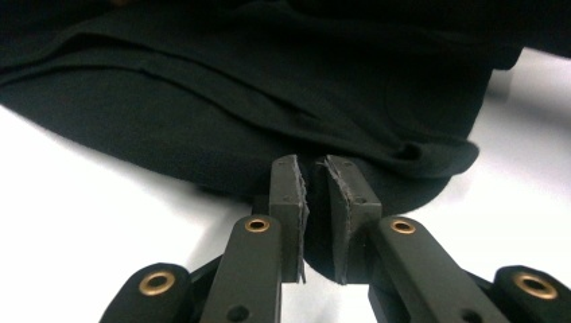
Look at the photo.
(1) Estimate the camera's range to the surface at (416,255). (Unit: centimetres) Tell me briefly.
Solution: I'd say 6 cm.
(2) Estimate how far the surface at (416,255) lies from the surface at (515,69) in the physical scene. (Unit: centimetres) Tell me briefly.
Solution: approx 25 cm
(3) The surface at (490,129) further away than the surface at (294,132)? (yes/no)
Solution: yes
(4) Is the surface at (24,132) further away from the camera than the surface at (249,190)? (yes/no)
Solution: yes
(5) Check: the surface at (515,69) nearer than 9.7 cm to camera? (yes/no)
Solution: no
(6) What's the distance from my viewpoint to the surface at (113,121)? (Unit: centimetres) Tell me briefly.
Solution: It's about 14 cm away.
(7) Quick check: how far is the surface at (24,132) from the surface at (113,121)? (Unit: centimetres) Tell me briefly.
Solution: I'd say 5 cm.
